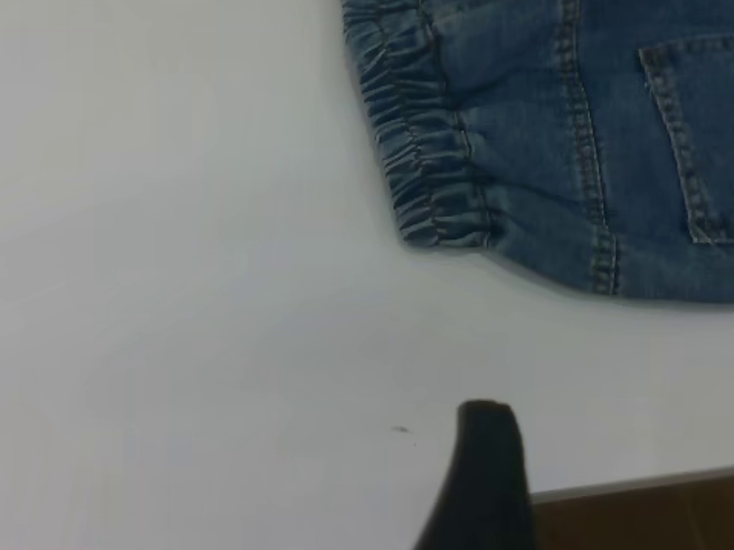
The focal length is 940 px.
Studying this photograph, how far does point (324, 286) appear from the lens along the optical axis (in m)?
0.613

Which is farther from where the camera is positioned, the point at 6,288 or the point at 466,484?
the point at 6,288

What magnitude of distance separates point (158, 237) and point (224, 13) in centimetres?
19.5

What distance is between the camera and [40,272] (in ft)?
2.070

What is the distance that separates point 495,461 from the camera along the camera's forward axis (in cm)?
10.8

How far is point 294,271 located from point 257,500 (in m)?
0.151

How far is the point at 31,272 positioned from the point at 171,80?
0.562 ft

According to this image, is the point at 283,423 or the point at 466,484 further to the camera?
the point at 283,423

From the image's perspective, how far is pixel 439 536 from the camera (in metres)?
0.097

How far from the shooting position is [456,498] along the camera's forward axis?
10.4cm

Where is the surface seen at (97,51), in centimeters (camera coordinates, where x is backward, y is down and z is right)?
(-71.1, -16.7, -20.1)

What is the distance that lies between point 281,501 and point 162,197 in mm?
229

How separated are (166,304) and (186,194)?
8.3 cm

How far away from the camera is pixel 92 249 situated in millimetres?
637

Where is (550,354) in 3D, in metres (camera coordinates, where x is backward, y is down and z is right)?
(-0.579, 0.049, 0.113)

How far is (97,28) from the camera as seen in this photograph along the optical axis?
2.368 feet

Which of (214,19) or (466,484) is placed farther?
(214,19)

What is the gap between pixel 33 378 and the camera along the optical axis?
1.955 feet

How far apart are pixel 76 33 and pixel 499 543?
704 mm

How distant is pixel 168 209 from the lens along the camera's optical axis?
0.646 metres

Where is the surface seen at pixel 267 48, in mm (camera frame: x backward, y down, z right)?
(-699, -169, -73)
